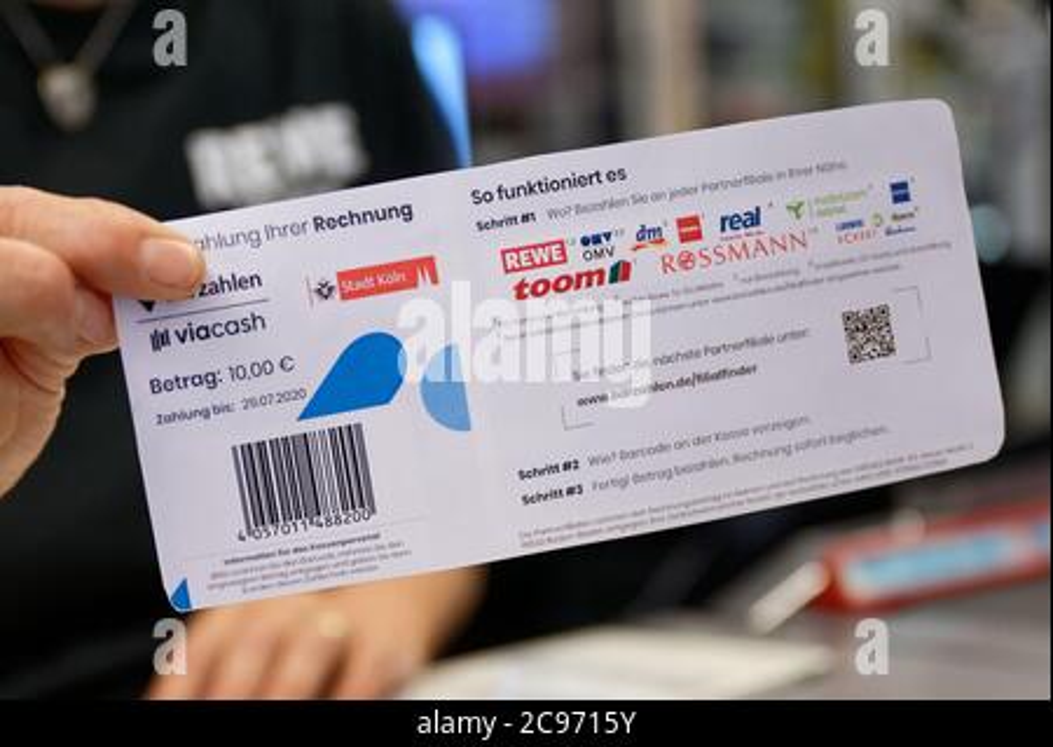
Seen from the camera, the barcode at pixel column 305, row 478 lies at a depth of 56 centimeters.
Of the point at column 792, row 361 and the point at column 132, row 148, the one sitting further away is the point at column 132, row 148.
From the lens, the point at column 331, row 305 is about 56 centimeters away.
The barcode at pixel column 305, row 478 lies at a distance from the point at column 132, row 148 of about 18 centimeters.
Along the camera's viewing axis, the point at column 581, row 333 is 57 centimeters out.
